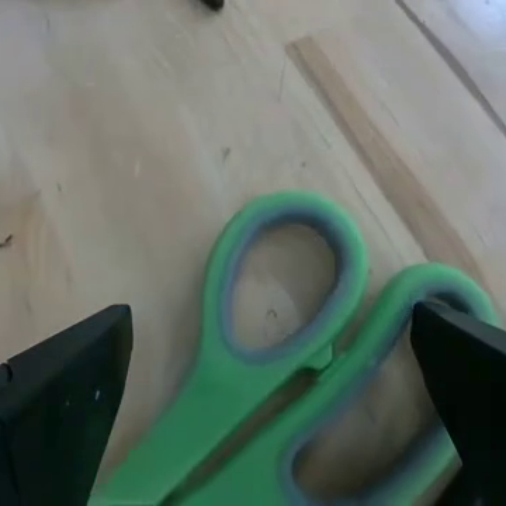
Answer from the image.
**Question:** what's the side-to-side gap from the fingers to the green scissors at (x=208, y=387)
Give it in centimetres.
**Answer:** left by 1.8 centimetres

